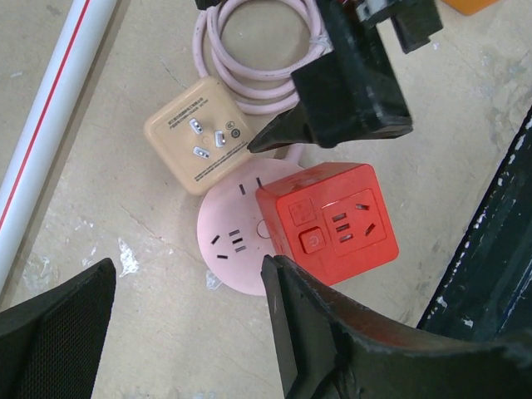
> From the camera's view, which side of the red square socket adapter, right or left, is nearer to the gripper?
Left
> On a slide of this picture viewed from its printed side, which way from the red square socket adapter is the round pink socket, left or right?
Left
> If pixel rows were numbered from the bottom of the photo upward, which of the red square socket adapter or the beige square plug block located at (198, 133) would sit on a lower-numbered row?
The red square socket adapter
